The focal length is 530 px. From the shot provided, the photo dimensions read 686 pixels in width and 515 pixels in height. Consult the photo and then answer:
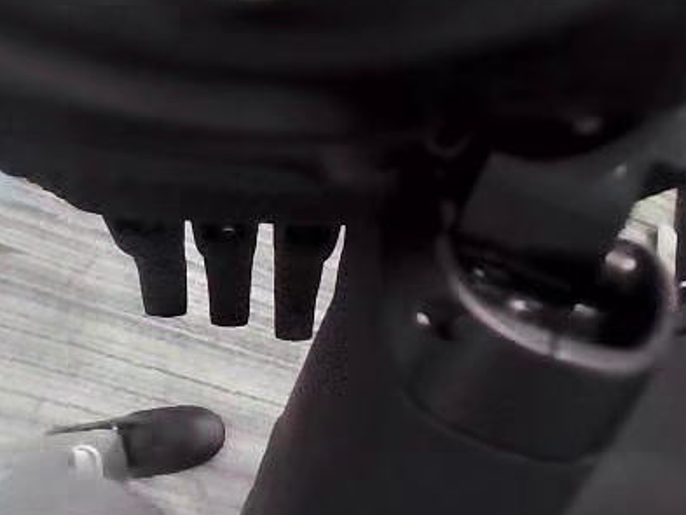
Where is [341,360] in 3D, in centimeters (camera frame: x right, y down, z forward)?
(0.0, 1.3, 6.6)

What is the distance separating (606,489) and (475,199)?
0.355 metres

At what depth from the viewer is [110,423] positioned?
1.690 feet

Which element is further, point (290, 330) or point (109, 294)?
point (109, 294)

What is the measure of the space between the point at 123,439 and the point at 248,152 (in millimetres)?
529

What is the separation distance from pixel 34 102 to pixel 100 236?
65.3 cm

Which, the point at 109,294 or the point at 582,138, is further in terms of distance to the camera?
the point at 109,294

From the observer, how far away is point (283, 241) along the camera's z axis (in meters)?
0.121

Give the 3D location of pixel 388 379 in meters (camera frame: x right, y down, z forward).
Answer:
(0.005, 0.014, 0.059)

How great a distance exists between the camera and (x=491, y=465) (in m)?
0.058

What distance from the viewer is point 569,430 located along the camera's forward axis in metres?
0.055

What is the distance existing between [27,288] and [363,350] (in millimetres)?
653

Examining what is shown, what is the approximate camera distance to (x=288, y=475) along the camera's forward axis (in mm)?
77

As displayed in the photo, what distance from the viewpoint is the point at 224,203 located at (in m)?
0.069

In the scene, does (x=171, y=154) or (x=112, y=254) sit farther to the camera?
(x=112, y=254)

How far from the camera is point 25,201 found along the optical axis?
2.061 ft

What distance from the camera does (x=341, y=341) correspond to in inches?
2.64

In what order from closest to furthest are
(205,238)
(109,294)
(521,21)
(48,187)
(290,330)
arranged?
(521,21)
(48,187)
(205,238)
(290,330)
(109,294)

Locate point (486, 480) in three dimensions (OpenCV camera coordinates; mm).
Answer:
(16, 26, 59)

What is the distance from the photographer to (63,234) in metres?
0.630

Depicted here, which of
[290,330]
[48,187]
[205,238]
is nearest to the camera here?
[48,187]

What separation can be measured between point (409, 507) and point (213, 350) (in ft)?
1.990

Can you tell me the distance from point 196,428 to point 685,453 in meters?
0.422
